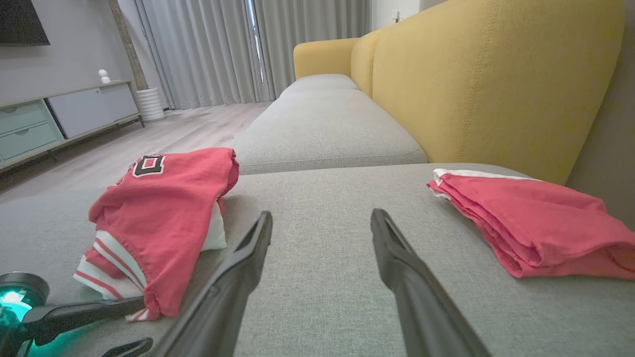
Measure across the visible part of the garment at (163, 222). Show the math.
Physical size ≈ 10.2 cm
Edges: (111, 185), (202, 250)
Size in the image = √((202 - 111)² + (250 - 185)²) = 112 px
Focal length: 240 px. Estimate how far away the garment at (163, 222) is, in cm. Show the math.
Depth = focal length · physical size / size in the image = 240 · 10.2 / 112 = 21.9 cm
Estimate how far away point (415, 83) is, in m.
0.737
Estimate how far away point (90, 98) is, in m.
2.050
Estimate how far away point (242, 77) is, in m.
3.440
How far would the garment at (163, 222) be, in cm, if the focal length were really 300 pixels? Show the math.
Depth = focal length · physical size / size in the image = 300 · 10.2 / 112 = 27.3 cm
